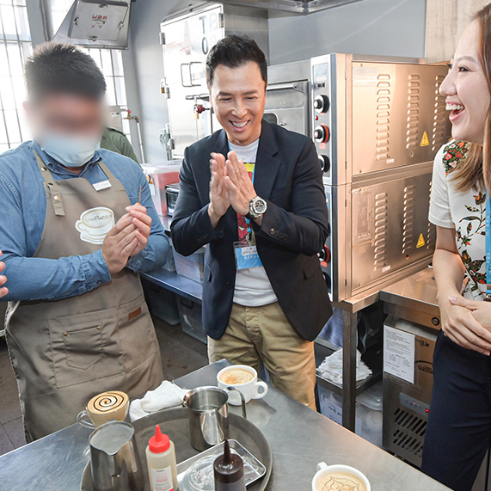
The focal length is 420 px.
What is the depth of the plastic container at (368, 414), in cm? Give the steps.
Opposite edges: (379, 381), (378, 447)
True span ≈ 35.5 cm
Span in pixels = √((379 - 378)² + (447 - 381)²) = 66 px
Distance = focal length × true span / span in pixels = 420 × 35.5 / 66 = 225.9 cm
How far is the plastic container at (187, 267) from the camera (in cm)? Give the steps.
Opposite edges: (200, 248), (200, 283)
True span ≈ 29.5 cm
Span in pixels = 283 - 248 = 35 px
Distance = focal length × true span / span in pixels = 420 × 29.5 / 35 = 354.0 cm
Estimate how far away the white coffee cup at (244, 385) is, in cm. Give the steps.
Opposite edges: (217, 385), (267, 385)
True span ≈ 13.9 cm
Span in pixels = 267 - 217 = 50 px
Distance = focal length × true span / span in pixels = 420 × 13.9 / 50 = 116.8 cm
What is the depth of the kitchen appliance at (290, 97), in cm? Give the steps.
Opposite edges: (307, 59), (307, 136)
True span ≈ 37.5 cm
Span in pixels = 136 - 59 = 77 px
Distance = focal length × true span / span in pixels = 420 × 37.5 / 77 = 204.5 cm
